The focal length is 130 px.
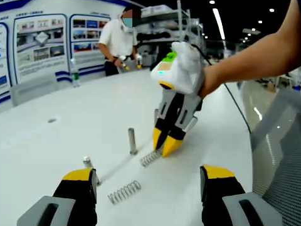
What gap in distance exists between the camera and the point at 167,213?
5.69 inches

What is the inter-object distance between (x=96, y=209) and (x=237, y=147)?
1.011 feet

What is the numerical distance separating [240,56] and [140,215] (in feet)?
1.09

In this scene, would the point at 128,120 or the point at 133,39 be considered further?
the point at 133,39

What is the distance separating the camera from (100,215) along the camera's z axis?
0.452ft

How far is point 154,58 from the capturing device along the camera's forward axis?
2337 mm

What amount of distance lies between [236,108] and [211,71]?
1.071ft

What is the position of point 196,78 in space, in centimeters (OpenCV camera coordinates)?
(7.2, -5.4, 19.4)

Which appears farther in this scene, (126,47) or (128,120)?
(126,47)

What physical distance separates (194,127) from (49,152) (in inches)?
15.21

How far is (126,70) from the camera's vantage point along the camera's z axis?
1.47 meters

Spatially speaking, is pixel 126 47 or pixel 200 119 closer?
pixel 200 119

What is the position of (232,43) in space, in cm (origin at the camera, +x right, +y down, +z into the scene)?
(281.2, -231.8, 342.2)

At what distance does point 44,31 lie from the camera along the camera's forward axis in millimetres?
1241

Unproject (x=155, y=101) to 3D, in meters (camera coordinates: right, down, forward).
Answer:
(0.022, -0.048, 0.544)

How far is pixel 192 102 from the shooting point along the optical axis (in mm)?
220

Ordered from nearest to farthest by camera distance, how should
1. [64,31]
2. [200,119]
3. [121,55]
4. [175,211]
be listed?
[175,211], [200,119], [121,55], [64,31]

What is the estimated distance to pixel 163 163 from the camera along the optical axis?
9.39 inches

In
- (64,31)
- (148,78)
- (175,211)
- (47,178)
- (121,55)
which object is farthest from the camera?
(64,31)

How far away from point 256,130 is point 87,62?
2522mm

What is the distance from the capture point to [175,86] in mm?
197

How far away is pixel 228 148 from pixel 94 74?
2.53 metres

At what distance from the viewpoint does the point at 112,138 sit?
0.32 m
